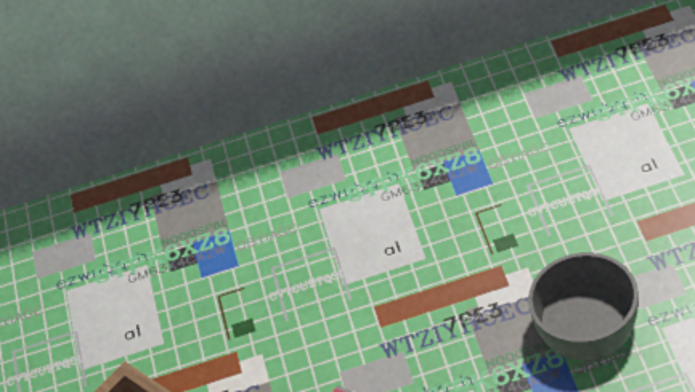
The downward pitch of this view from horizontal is 48°.
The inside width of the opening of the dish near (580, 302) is 6 cm.
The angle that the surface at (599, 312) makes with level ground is 0°.
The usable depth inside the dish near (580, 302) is 2 cm.
